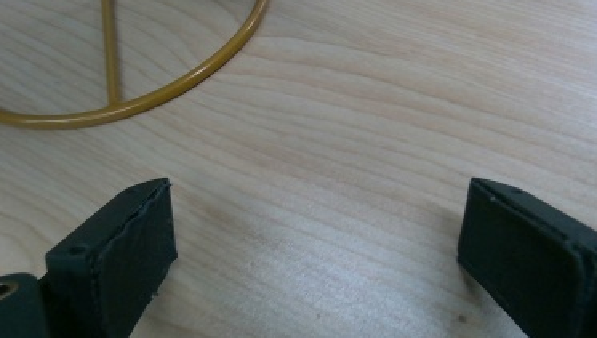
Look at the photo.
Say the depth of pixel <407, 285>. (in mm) The depth is 98 millimetres.
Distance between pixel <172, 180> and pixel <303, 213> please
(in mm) I'd say 46 millimetres.
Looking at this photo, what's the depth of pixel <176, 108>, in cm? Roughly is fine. 13 centimetres.
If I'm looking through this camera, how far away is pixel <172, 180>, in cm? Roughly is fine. Roughly 12 centimetres.
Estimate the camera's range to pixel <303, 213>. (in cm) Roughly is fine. It's 11 centimetres away.
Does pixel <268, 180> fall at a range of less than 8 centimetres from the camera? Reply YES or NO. NO
